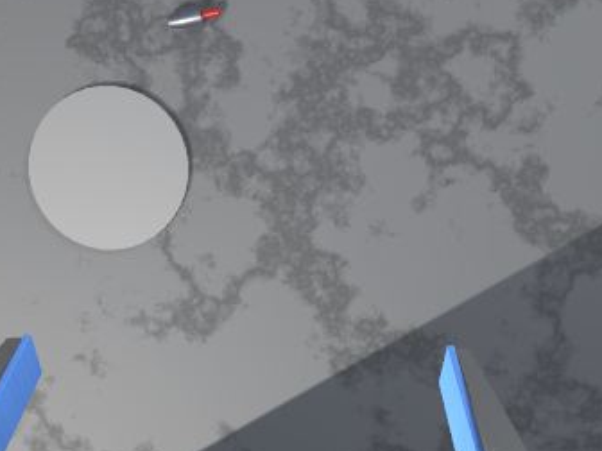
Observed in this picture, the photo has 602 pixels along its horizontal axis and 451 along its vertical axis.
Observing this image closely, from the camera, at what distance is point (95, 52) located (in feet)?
1.183

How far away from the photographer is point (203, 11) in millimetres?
346

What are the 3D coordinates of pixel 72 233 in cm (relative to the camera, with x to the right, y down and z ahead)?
(-14.2, 0.5, 37.0)

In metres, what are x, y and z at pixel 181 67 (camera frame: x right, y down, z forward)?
(-0.072, -0.096, 0.358)

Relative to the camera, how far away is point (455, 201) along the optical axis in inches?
14.09

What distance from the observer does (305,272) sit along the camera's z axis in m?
0.368

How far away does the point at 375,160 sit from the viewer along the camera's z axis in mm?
358

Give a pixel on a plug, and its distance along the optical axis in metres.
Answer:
(192,17), 0.344 metres

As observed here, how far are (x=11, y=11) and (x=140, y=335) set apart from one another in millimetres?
216

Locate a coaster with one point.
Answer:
(108, 167)

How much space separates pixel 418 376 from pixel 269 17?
0.237 m

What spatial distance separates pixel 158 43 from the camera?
0.358m

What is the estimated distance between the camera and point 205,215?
0.368m

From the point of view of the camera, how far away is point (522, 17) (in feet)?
1.127
